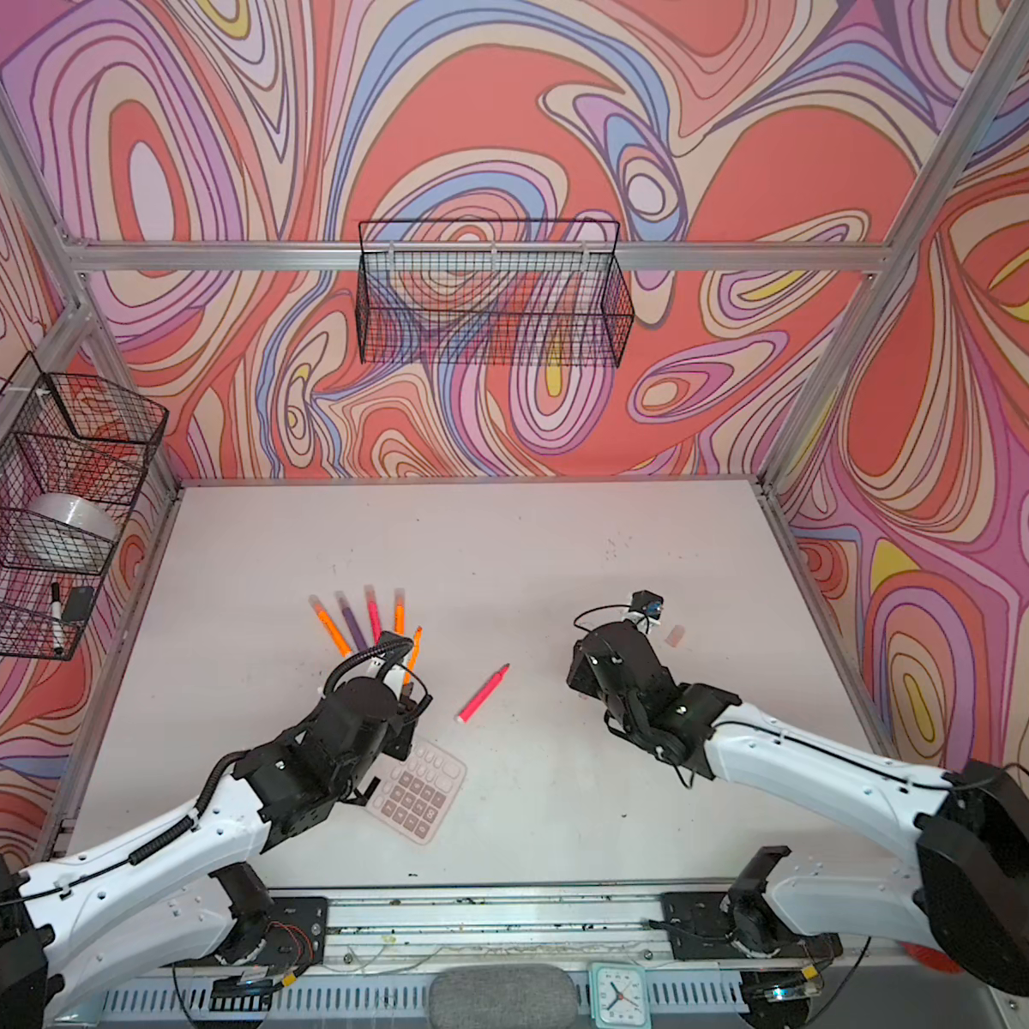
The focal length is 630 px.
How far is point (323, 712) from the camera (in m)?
0.60
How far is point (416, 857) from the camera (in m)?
0.81
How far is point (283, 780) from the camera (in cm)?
57.7
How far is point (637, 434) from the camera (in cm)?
121.4
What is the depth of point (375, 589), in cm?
107.4
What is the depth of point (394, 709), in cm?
61.5
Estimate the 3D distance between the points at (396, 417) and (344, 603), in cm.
36.5
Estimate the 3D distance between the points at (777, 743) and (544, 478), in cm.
79.9
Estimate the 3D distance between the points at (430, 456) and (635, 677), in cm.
71.2
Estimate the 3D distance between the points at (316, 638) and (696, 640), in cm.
61.3
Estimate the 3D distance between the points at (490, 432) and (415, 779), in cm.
65.4
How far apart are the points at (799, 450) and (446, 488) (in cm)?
69.0
